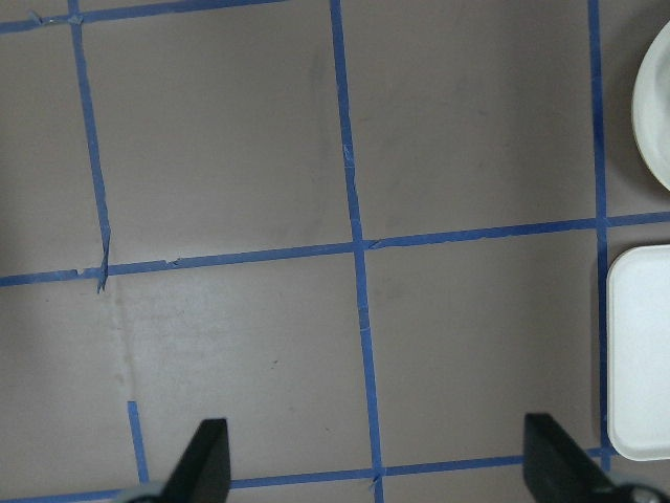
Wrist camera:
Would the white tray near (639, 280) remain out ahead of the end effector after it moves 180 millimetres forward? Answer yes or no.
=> Yes.
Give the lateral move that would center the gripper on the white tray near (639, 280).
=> 287 millimetres right.
